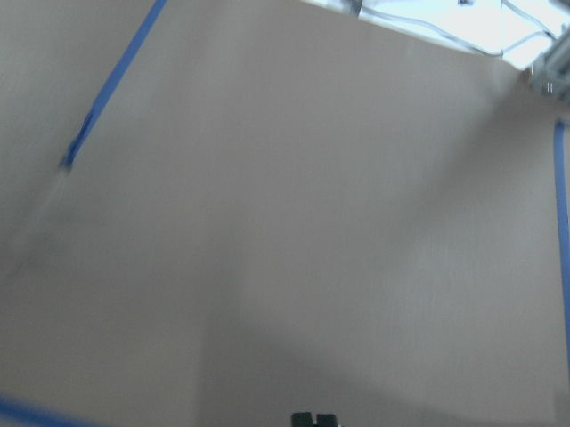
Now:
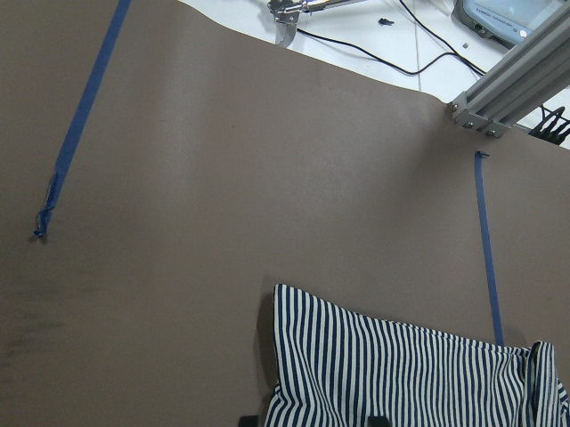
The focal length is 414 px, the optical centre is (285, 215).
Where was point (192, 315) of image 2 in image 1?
[201, 257]
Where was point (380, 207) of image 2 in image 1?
[428, 172]
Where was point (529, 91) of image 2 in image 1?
out of view
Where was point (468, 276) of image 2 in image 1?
[534, 258]
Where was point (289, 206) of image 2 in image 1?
[320, 162]
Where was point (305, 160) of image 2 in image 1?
[344, 118]
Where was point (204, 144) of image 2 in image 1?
[237, 96]
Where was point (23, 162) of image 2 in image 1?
[64, 101]
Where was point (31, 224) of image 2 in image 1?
[59, 157]
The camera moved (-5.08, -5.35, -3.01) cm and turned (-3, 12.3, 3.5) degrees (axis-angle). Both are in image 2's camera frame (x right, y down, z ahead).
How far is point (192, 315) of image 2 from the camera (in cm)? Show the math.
Same point in image 1: (201, 257)
Lens distortion: small
Corrected for the turn = (201, 257) rotated by (3, -12.3, -3.5) degrees = (106, 246)
Disparity in x = 106 − 192 = -86 px
Pixels from centre = 106 − 285 = -179 px
Depth = (focal length × move right − pixels from centre × move ahead) ÷ disparity = (414 × (-5.08) − (-179) × (-3.01)) ÷ (-86) = (-2103.12 − 538.79) ÷ (-86) = -2641.91 ÷ (-86) = 30.7 cm
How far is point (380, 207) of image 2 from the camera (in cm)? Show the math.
Same point in image 1: (428, 172)
Lens distortion: small
Corrected for the turn = (428, 172) rotated by (3, -12.3, -3.5) degrees = (331, 147)
Disparity in y = 147 − 207 = -60 px
Pixels from centre = 147 − 215 = -68 px
Depth = (focal length × move down − pixels from centre × move ahead) ÷ disparity = (414 × (-5.35) − (-68) × (-3.01)) ÷ (-60) = (-2214.9 − 204.68) ÷ (-60) = -2419.58 ÷ (-60) = 40.3 cm
